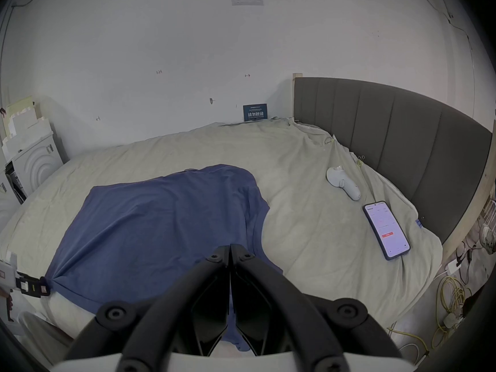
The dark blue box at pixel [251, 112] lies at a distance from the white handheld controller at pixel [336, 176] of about 35 inches.
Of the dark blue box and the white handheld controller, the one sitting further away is the dark blue box.
